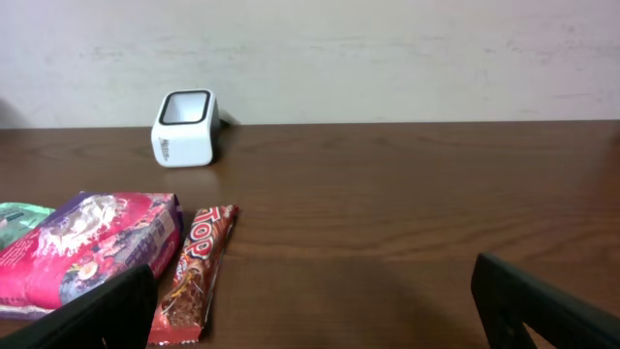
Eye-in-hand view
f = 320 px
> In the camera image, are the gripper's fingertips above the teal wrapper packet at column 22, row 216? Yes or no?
No
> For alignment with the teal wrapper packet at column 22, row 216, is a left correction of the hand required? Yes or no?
Yes
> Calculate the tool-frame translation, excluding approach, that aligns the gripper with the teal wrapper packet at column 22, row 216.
Left by 30.3 centimeters, then down by 10.8 centimeters
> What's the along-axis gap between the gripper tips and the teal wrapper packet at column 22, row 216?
20.7 centimeters
